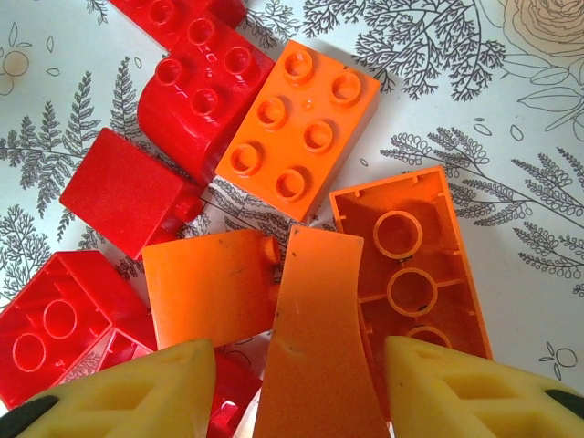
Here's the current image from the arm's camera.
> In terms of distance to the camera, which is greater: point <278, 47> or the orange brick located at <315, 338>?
The farther one is point <278, 47>.
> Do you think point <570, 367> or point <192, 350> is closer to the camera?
Point <192, 350> is the nearer one.
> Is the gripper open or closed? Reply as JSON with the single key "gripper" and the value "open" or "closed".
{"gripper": "open"}
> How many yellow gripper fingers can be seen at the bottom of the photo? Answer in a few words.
Two fingers
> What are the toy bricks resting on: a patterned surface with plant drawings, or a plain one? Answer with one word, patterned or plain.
Patterned
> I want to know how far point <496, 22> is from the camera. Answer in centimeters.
11.7 cm from the camera.
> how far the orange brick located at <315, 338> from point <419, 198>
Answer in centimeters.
5.0 cm
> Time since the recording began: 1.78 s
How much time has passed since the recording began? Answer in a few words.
1.78 s
